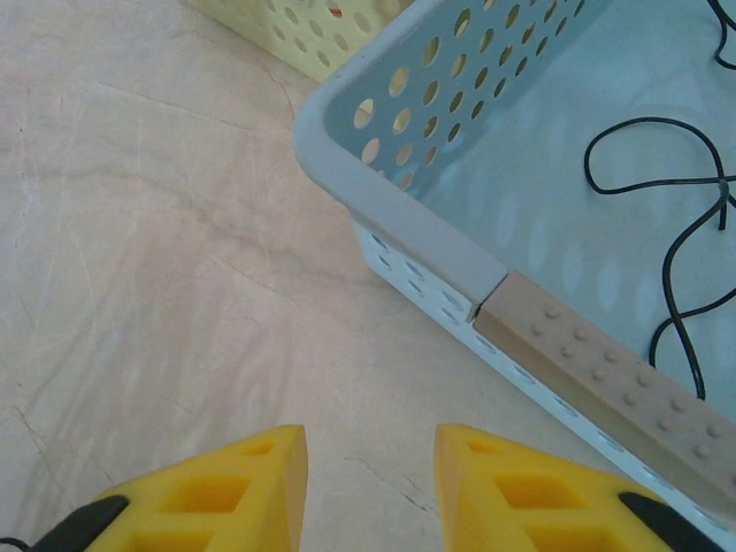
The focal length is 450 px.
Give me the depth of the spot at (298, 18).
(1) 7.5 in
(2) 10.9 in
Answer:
1
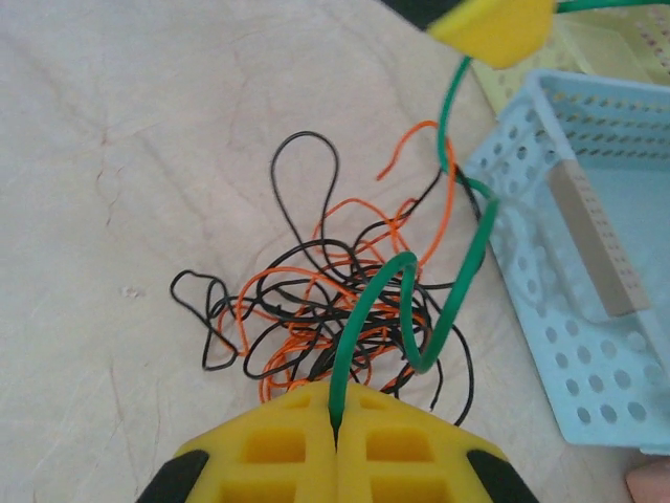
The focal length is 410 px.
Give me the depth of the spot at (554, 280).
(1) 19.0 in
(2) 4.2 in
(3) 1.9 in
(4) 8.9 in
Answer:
4
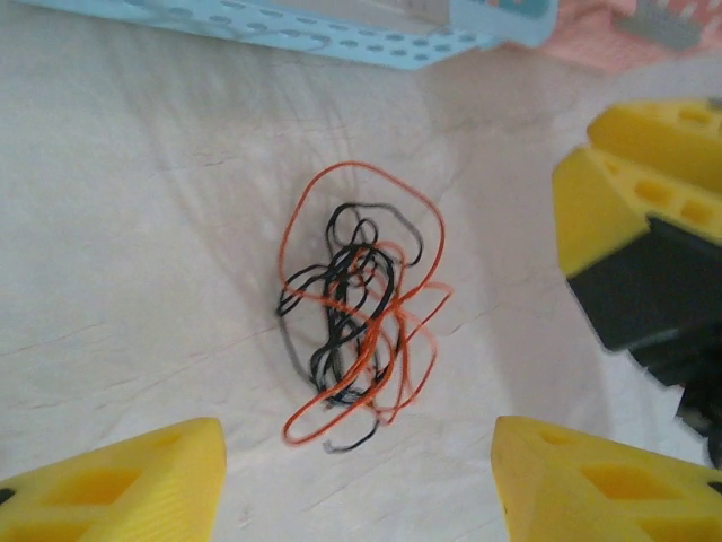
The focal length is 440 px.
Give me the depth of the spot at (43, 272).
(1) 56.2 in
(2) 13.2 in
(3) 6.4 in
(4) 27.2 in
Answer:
3
